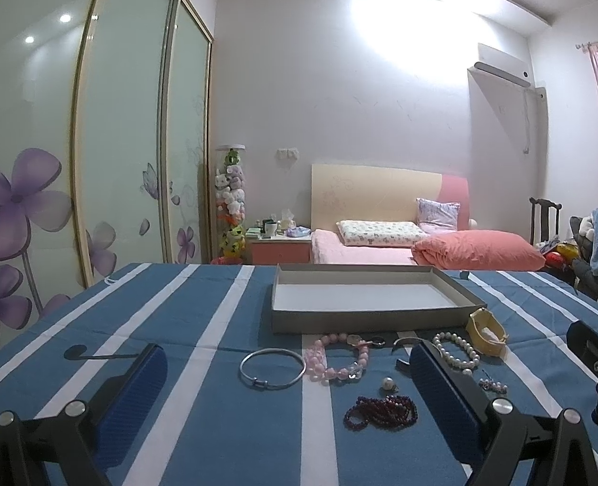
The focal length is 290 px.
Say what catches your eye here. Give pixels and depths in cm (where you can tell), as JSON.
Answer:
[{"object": "bed", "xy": [410, 244]}, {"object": "dark red bead bracelet", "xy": [381, 411]}, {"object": "yellow watch", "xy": [487, 332]}, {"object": "pearl bracelet", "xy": [455, 358]}, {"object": "silver bangle", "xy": [273, 368]}, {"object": "shallow grey tray", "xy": [367, 322], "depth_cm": 36.8}]

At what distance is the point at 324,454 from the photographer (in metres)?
0.186

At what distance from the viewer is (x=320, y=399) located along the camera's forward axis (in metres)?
0.251

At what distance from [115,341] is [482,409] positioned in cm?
40.3

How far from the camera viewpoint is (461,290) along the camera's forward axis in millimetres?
455

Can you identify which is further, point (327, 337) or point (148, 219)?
point (148, 219)

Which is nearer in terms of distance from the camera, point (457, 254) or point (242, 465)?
point (242, 465)

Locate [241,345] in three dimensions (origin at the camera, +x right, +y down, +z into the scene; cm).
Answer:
(-7.1, 12.6, 34.0)

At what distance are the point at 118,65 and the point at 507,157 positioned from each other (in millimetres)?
3293

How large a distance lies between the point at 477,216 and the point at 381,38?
1933 mm

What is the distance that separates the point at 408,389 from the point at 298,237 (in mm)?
1973

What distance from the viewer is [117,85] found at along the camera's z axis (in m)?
0.982

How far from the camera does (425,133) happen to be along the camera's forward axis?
235.5 centimetres

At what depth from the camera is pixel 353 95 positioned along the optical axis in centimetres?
229.0

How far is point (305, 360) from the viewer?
1.038ft

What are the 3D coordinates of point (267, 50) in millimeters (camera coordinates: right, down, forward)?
(-267, -1719, 2190)

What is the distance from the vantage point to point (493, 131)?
2338mm

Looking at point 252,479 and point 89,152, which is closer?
point 252,479
